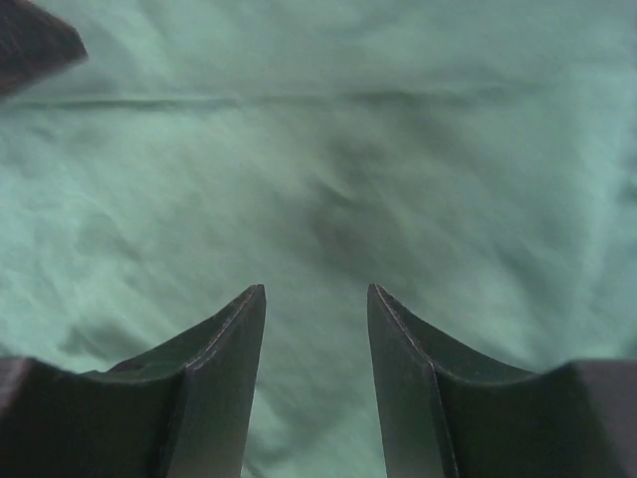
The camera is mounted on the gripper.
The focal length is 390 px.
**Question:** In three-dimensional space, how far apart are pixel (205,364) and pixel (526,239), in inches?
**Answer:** 6.3 in

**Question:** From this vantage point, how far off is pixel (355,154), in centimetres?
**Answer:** 18.8 cm

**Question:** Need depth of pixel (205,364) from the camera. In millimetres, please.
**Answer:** 75 mm

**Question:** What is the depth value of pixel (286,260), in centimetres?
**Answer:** 21.0 cm

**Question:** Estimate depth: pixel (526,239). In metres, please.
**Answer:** 0.181 m

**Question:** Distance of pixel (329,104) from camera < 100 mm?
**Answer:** no

